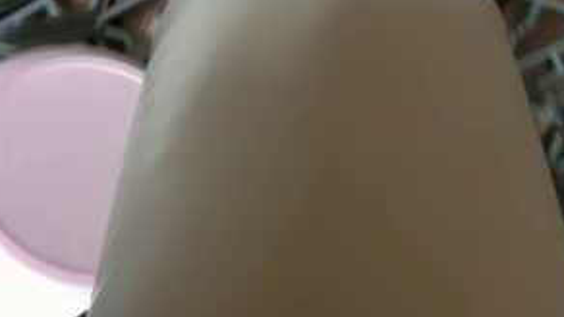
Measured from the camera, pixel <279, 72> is 8 cm away.
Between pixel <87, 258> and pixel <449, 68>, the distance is 15 cm.
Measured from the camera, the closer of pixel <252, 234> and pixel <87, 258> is pixel <252, 234>.
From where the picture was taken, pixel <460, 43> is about 9 cm away.
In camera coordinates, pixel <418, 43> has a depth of 9 cm.
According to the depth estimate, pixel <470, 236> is 7 cm from the camera.
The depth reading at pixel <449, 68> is 8 cm.
